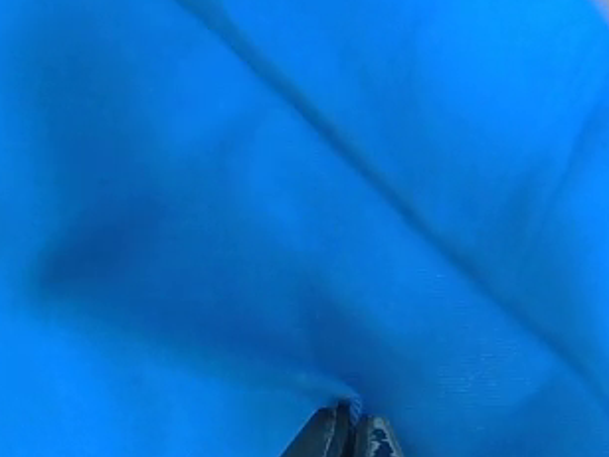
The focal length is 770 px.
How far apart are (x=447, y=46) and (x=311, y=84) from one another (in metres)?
0.028

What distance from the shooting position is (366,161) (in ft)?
0.519

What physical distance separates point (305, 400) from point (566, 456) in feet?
0.189

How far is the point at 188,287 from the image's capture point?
0.165 metres

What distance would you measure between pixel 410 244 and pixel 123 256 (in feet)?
0.197

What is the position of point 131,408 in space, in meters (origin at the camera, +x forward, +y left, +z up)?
(0.170, 0.037, -0.039)

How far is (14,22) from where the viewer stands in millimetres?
167

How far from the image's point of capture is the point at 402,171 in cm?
15.7

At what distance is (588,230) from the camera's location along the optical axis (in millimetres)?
152

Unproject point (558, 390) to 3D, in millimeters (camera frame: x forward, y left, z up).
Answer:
(157, -54, -34)

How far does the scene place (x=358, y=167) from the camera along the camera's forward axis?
15.9 cm

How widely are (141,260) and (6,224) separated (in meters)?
0.029

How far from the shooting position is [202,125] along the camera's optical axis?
16.2 centimetres

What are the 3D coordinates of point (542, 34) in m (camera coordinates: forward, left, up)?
(0.150, -0.047, 0.038)

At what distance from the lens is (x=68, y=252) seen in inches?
6.63

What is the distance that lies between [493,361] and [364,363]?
0.027m

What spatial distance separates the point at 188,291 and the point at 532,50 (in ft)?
0.279

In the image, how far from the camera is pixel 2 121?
16.8 cm
